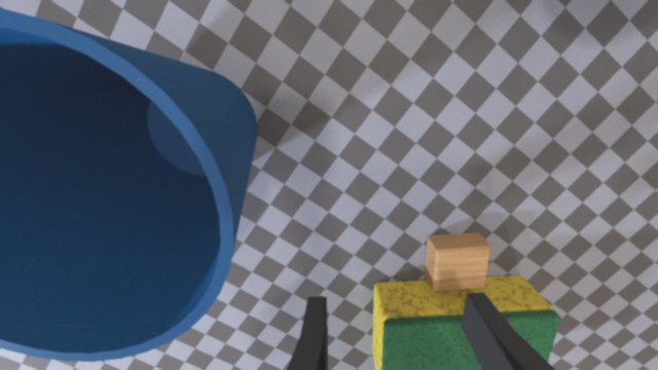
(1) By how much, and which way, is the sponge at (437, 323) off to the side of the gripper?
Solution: 2.8 centimetres to the right
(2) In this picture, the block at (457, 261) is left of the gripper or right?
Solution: right
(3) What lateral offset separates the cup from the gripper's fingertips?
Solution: 12.3 centimetres to the left
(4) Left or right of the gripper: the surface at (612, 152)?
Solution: right
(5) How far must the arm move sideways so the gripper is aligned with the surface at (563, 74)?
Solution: 9.1 centimetres to the right
